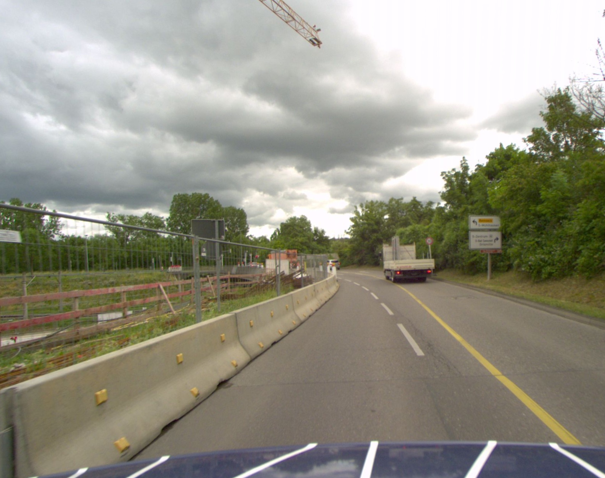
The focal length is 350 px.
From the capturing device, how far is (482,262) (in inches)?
756

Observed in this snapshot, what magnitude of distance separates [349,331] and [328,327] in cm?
78

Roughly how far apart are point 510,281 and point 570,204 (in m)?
4.33

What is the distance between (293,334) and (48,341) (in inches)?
256

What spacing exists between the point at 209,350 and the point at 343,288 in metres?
17.4

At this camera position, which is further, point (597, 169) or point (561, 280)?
point (561, 280)

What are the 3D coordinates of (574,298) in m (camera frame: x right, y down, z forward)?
(8.63, 1.83, 9.47)

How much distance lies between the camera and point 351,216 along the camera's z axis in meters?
55.1

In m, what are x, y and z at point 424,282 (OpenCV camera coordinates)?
(8.07, 2.79, 21.64)

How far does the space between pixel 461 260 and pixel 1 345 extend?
1579 inches

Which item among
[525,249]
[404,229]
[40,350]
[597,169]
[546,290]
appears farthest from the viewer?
[404,229]

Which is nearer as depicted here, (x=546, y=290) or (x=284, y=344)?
(x=284, y=344)

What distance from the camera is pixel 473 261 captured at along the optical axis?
19393 mm

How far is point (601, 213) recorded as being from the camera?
10.0 meters

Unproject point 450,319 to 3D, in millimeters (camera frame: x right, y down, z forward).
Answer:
(4055, 2175, 8804)

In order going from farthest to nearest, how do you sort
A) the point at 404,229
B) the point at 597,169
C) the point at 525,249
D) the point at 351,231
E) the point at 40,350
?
the point at 351,231 → the point at 404,229 → the point at 525,249 → the point at 597,169 → the point at 40,350

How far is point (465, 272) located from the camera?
2268 centimetres

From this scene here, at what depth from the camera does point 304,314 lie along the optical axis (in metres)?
10.0

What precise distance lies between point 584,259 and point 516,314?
4.23 meters

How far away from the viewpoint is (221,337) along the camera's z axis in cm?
544

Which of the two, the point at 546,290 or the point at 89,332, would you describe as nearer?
the point at 89,332

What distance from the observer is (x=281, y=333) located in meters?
7.89

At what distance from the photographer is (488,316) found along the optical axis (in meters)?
8.70
